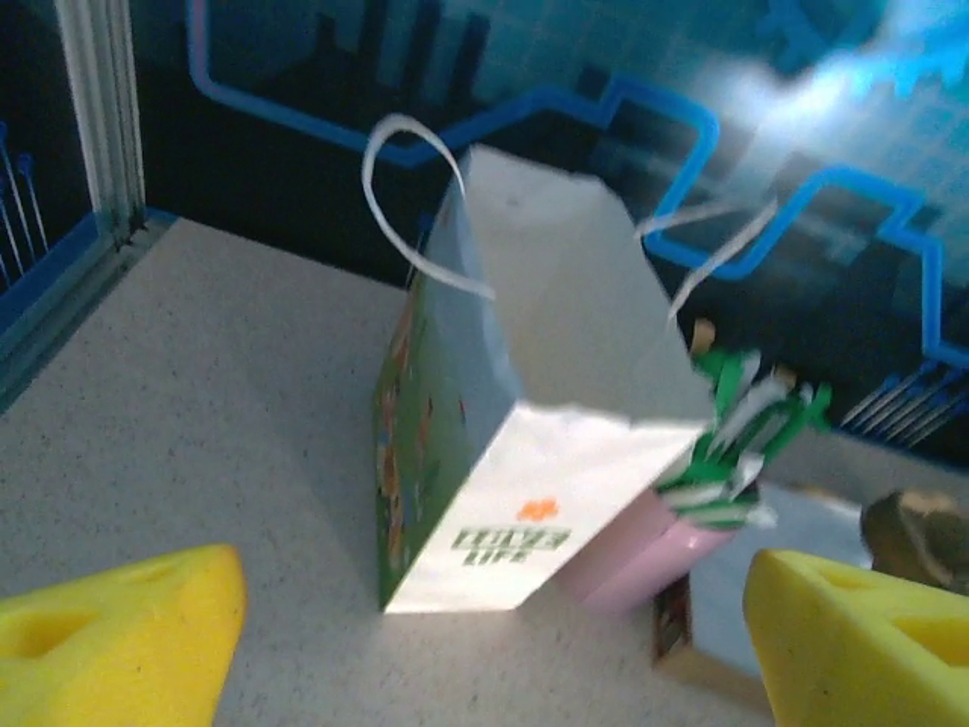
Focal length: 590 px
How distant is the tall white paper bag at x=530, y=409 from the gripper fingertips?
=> 16.4 centimetres
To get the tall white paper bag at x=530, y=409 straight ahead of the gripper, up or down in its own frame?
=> down
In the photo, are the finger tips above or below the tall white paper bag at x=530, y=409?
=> below
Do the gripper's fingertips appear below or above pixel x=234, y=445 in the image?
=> below
